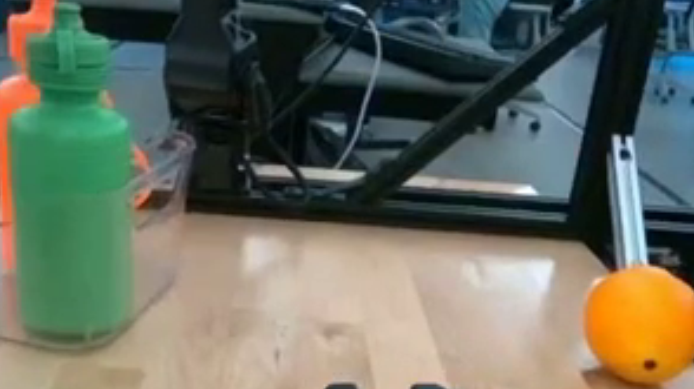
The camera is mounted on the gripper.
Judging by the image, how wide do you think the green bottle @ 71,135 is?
Somewhere near 69 mm.

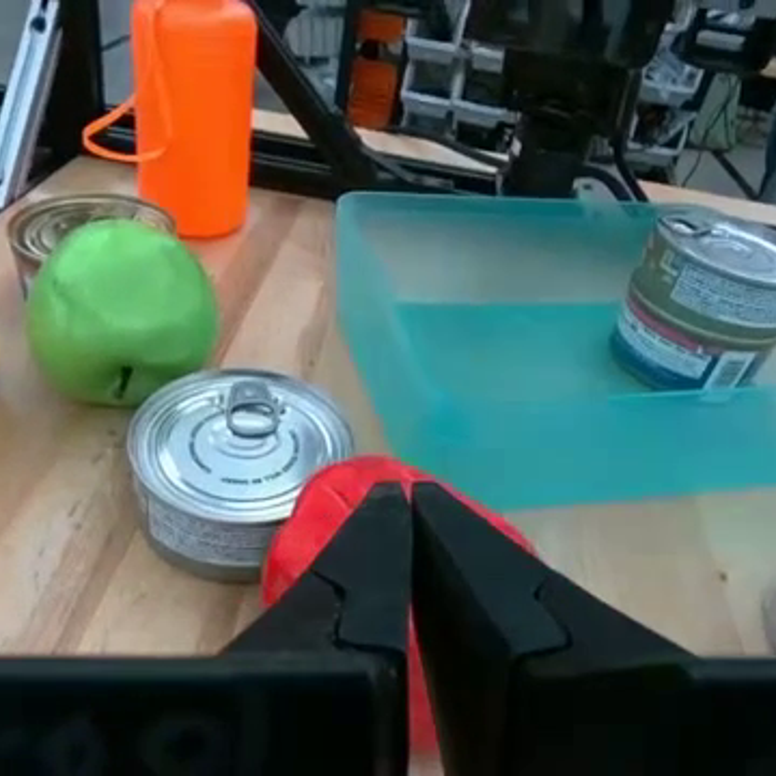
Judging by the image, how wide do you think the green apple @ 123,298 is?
Somewhere near 76 mm.

